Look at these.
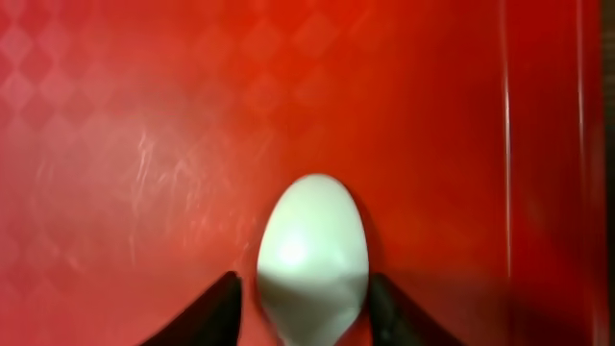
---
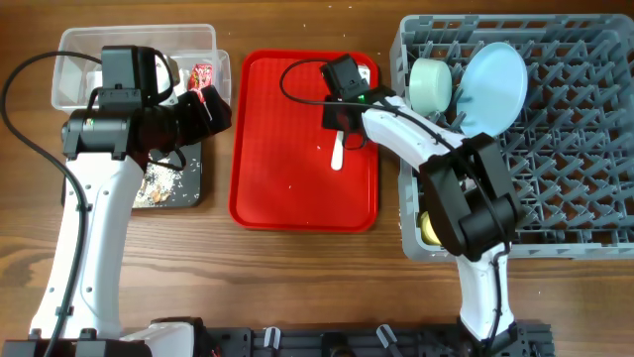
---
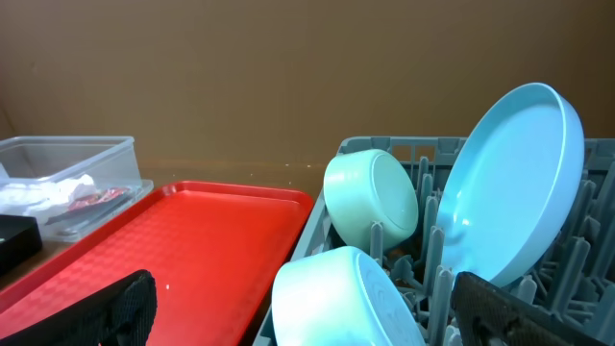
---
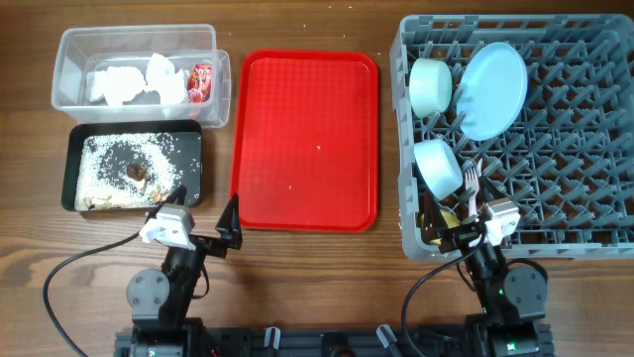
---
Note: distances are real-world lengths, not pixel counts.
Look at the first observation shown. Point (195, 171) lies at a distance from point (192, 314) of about 2.1in.
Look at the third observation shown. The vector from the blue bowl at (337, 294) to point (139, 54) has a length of 27.2in.
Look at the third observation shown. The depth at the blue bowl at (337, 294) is 6.6in.
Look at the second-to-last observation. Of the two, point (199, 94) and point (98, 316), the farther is point (199, 94).
